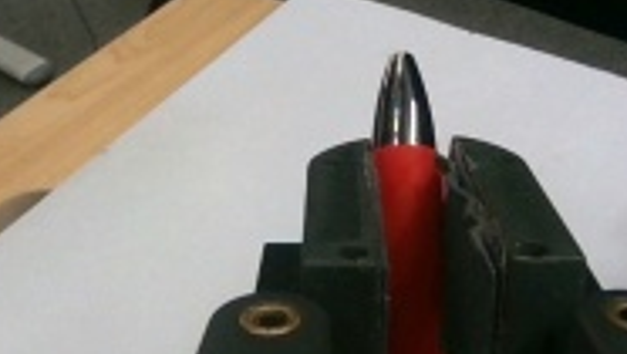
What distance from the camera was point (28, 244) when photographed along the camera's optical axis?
0.358 meters

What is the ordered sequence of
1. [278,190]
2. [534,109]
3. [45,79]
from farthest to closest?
[45,79]
[534,109]
[278,190]

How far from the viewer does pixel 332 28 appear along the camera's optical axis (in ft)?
1.557

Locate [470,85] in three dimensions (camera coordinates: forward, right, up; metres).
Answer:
(0.424, 0.092, 0.053)

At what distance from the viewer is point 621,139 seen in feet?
1.257

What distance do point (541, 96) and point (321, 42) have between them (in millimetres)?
140

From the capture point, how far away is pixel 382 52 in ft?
1.488

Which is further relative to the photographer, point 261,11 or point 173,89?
point 261,11

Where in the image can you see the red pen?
(409,264)

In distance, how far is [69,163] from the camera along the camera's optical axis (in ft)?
1.408

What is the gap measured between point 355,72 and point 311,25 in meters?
0.061

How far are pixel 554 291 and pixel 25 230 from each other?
0.339 metres

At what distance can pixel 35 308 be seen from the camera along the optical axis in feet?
1.082

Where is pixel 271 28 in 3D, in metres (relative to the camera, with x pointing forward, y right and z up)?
(0.479, -0.027, 0.097)

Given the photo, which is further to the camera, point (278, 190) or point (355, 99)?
point (355, 99)

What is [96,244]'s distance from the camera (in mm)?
355

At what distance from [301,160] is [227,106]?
0.065m

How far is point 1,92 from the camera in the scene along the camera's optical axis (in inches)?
60.57
